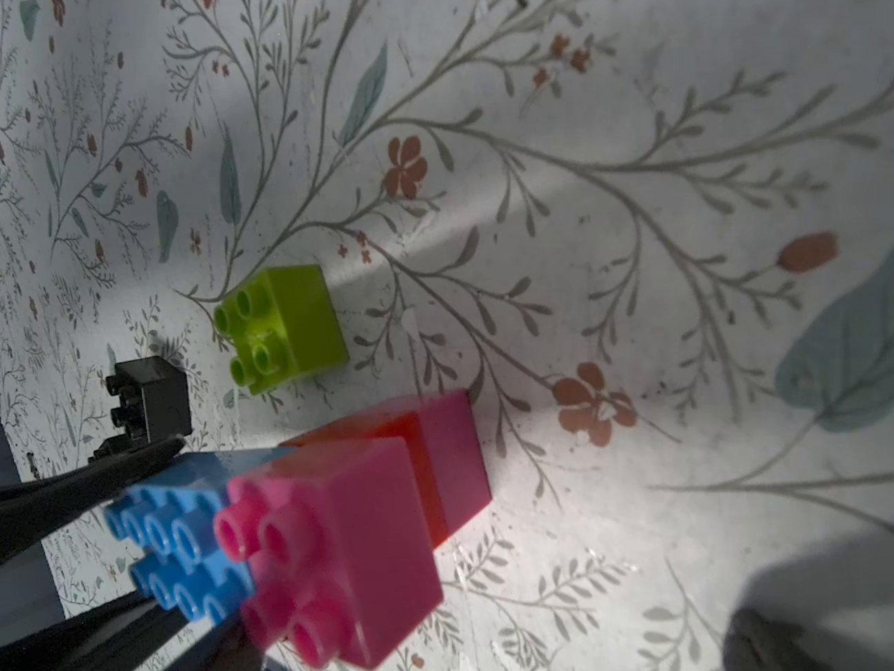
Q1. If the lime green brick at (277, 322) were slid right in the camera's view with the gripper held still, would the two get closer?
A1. yes

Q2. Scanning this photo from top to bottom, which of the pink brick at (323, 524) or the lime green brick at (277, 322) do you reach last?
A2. the pink brick

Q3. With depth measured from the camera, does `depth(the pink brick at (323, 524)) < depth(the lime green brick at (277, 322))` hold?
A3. yes

